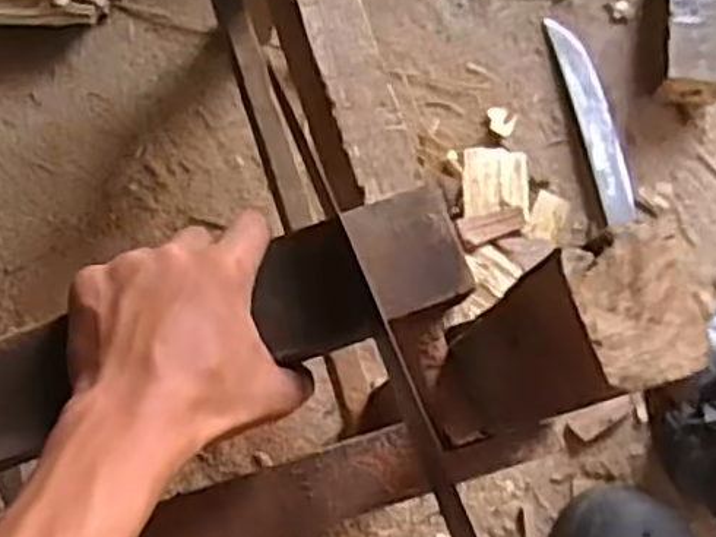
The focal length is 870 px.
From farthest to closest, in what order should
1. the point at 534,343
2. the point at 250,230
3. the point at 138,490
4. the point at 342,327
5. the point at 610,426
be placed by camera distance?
the point at 610,426
the point at 342,327
the point at 250,230
the point at 534,343
the point at 138,490

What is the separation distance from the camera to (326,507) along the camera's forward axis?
0.428 metres

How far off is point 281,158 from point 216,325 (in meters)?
0.326

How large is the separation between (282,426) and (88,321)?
1.197 ft

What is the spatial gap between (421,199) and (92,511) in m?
0.228

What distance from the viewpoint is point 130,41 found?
811 mm

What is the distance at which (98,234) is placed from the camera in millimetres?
743

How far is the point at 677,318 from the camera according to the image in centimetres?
33.2

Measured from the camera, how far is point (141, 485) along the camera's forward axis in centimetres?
31.2

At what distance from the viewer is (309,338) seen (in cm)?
45.7

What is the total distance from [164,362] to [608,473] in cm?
49.4

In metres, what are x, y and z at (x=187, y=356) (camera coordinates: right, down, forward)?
(-0.074, 0.038, 0.366)

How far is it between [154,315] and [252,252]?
0.058m

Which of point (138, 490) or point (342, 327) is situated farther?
point (342, 327)

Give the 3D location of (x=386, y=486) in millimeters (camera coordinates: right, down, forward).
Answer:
(13, 110, 435)

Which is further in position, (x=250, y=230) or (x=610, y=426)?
(x=610, y=426)

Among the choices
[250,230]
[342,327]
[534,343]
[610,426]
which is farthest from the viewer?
[610,426]

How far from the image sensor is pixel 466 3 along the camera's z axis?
864 millimetres

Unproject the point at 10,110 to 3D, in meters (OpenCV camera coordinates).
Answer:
(-0.322, -0.147, 0.778)

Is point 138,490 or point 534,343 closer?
point 138,490

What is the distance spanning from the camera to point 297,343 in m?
0.455

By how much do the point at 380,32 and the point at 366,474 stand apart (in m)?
0.518

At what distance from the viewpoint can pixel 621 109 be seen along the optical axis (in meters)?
0.845
